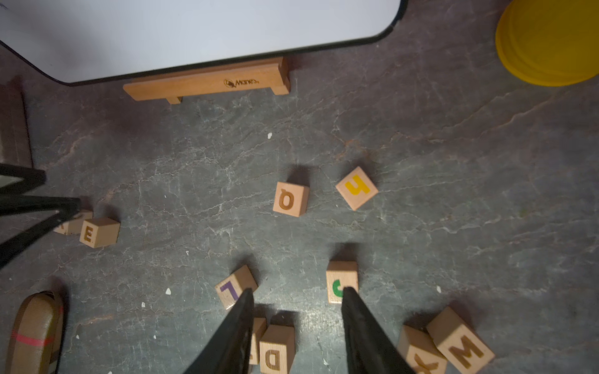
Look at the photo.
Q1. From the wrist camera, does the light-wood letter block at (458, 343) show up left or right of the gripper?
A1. Right

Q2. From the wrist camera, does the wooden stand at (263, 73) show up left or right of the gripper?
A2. Left

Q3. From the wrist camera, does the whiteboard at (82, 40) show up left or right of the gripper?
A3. Left

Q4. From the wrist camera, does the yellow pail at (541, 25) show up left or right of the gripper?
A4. Right

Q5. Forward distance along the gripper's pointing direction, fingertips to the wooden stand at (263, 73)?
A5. About 15.7 centimeters

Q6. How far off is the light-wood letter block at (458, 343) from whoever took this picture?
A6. About 17.4 centimeters

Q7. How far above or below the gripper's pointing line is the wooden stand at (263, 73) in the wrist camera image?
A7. 8.6 centimeters up

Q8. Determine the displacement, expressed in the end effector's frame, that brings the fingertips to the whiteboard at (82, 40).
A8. 22.5 centimeters left, 11.4 centimeters up and 19.3 centimeters forward

